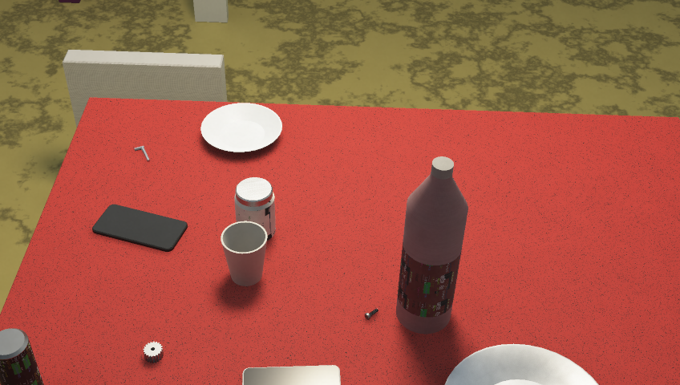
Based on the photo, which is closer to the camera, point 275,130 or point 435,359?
point 435,359

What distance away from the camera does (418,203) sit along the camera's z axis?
122.2 cm

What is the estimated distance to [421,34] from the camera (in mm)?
3688

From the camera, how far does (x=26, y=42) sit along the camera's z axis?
3.567 meters

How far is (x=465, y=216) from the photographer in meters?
1.232

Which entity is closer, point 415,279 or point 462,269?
point 415,279

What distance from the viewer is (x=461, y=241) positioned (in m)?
1.263

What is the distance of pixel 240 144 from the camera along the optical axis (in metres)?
1.707

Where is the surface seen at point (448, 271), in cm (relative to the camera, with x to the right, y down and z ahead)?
(16.0, 11.6, 128.4)

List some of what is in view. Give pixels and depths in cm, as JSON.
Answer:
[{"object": "cup", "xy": [244, 241], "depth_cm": 144.3}, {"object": "bottle", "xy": [431, 250], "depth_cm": 124.7}]

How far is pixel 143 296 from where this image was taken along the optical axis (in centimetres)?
141.3

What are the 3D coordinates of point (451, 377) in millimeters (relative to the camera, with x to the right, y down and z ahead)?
(164, 272, 1281)

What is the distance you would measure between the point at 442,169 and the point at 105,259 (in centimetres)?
62.4

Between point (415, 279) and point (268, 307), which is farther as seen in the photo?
point (268, 307)

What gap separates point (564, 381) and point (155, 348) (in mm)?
612

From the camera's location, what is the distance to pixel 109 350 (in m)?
1.329

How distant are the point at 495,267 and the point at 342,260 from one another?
0.262m

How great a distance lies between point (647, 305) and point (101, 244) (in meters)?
0.920
